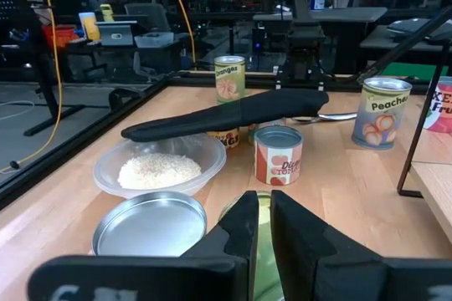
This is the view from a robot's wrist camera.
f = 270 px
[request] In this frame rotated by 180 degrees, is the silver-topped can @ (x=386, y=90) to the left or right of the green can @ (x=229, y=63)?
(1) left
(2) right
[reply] 1
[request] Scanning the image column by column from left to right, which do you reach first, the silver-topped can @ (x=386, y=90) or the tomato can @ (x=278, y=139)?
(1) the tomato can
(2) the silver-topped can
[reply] 1
